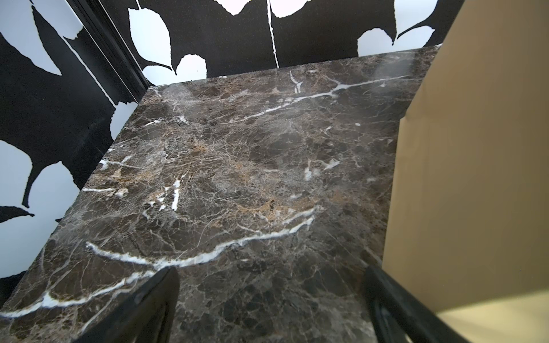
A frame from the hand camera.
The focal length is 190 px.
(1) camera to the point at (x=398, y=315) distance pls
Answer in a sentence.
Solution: I'd say 7.2 centimetres.
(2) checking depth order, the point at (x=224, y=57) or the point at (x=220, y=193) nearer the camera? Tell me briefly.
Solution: The point at (x=220, y=193), it seems.
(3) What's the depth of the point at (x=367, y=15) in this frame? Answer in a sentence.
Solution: The depth is 33.8 centimetres.
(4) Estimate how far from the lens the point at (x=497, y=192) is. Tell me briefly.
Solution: Around 6.8 centimetres.
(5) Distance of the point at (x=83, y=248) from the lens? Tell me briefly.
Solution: 19.2 centimetres.
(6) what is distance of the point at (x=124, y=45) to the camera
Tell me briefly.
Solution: About 37.4 centimetres from the camera.
